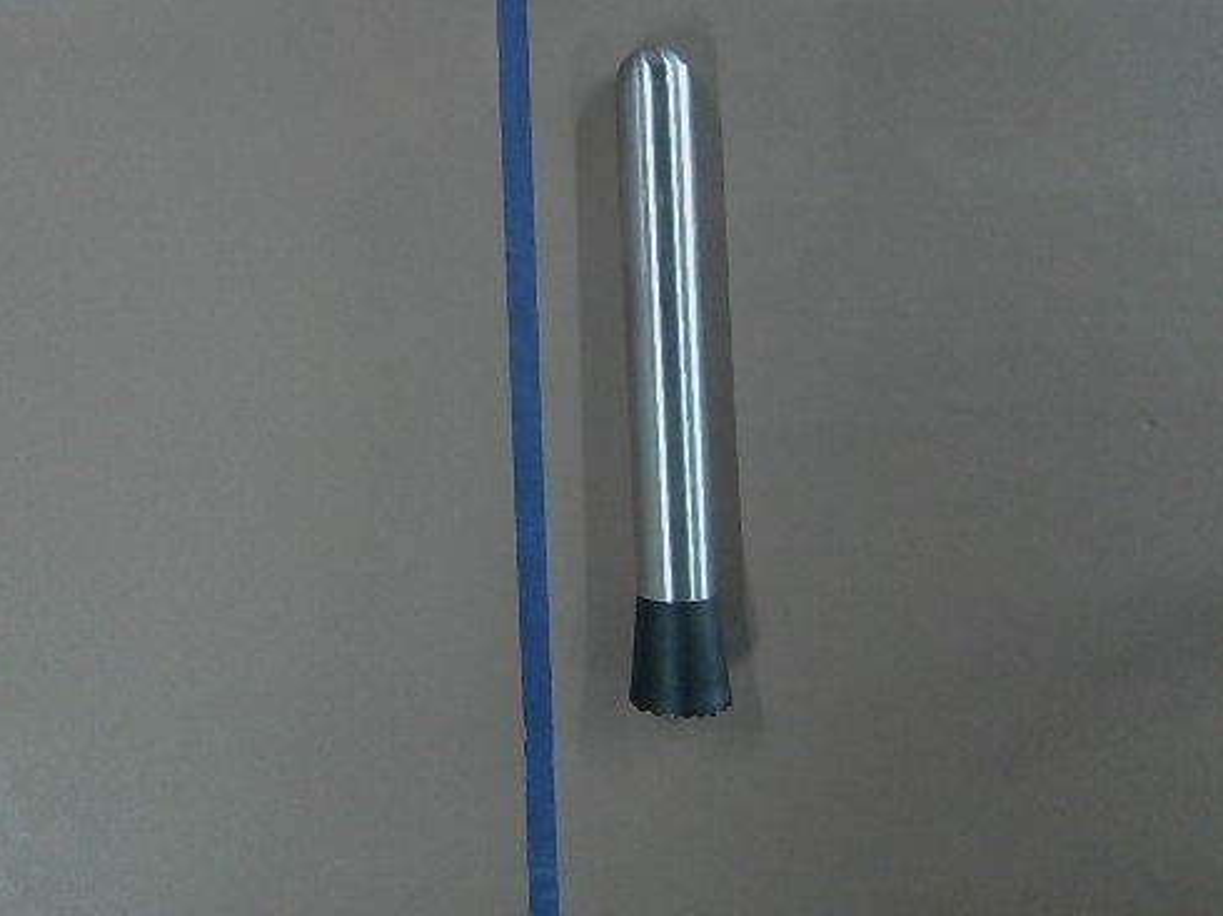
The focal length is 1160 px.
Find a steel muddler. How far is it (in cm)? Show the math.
Location: (670, 393)
Edge pixels: (668, 48), (680, 717)
Size in the image = sqrt((680 - 668)**2 + (717 - 48)**2) = 669 px
True size ~ 20.8 cm
Depth = focal length * true size / size in the image = 1160 * 20.8 / 669 = 36.1 cm
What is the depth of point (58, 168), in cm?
37.4
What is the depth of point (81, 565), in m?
0.38
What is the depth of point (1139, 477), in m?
0.39
